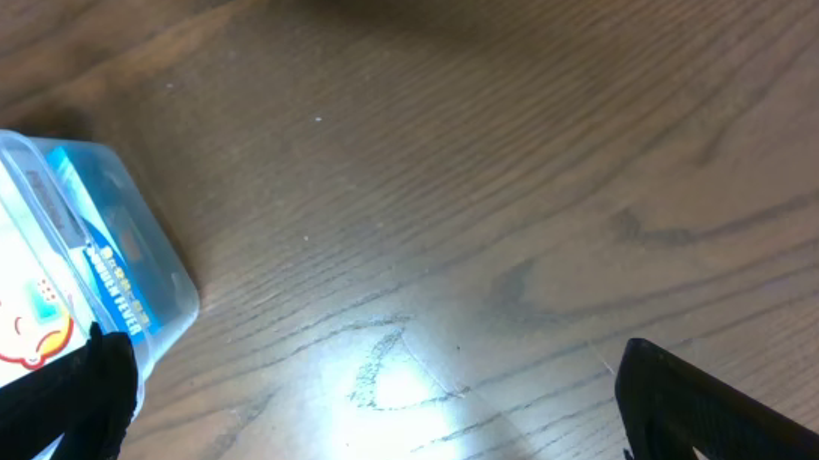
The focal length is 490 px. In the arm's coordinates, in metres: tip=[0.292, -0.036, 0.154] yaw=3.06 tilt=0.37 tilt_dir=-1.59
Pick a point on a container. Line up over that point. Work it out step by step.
Container: pixel (38, 257)
Going straight down, the gripper lands at: (384, 244)
Offset right in the picture ~ -0.140 m
Offset up in the picture ~ 0.004 m
Picture right, in the arm's axes = (cos(yaw), sin(yaw)) = (cos(3.06), sin(3.06)) = (-0.997, 0.082)
Picture up, in the arm's axes = (-sin(yaw), cos(yaw)) = (-0.082, -0.997)
Move = offset right * picture right + offset up * picture up = -0.140 * (-0.997, 0.082) + 0.004 * (-0.082, -0.997) = (0.139, -0.015) m
Target = tip + move = (0.292, -0.036) + (0.139, -0.015) = (0.431, -0.051) m
Distance to move = sqrt(0.139**2 + (-0.015)**2) = 0.140 m
Lined up before the move (within 0.02 m)? 0.140 >= 0.02, so no
